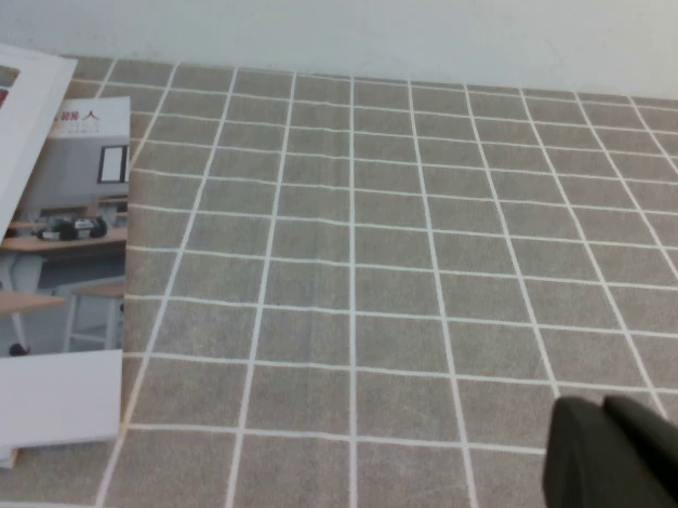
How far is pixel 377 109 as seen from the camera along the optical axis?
53.6 centimetres

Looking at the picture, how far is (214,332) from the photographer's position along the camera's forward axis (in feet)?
1.08

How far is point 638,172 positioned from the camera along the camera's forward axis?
1.635 ft

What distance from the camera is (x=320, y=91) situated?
0.55m

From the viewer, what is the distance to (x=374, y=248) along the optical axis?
15.62 inches

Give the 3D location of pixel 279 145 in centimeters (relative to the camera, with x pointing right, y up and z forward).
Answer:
(-4.3, 7.9, 47.7)

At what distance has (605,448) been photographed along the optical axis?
3.68 inches

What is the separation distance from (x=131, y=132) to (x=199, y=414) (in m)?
0.25

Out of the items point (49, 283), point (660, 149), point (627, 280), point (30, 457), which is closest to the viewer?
point (30, 457)

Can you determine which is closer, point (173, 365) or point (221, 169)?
point (173, 365)

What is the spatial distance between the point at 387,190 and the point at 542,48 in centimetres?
22.6

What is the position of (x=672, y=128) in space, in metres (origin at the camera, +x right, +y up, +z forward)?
(0.280, 0.106, 0.560)

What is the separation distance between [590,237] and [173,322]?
0.880ft

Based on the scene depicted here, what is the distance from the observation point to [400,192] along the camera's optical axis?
1.465ft

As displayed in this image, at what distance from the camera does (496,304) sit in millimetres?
369

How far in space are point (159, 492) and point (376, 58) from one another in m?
0.42

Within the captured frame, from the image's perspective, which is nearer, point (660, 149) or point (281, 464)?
point (281, 464)

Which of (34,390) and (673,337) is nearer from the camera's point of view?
(34,390)

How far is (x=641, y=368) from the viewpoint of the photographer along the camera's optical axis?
0.34 meters

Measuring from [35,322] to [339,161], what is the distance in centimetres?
23.7

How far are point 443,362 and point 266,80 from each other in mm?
322

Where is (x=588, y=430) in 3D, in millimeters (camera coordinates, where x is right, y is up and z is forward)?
(37, -27, 99)

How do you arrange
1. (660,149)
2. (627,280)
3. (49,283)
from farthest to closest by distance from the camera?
(660,149)
(627,280)
(49,283)
